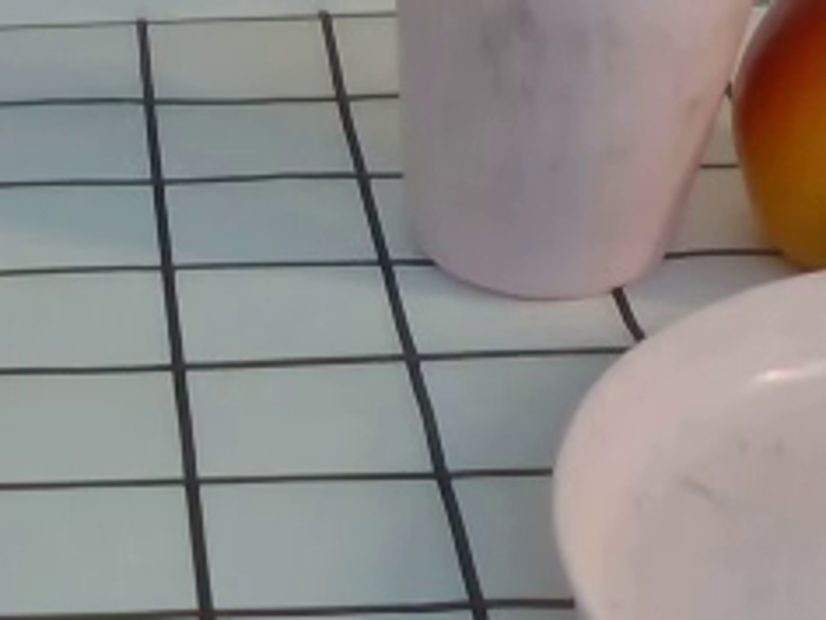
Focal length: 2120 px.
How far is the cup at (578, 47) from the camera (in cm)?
42.4
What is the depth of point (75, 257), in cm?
46.9
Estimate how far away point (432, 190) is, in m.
0.461
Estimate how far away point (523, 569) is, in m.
0.385
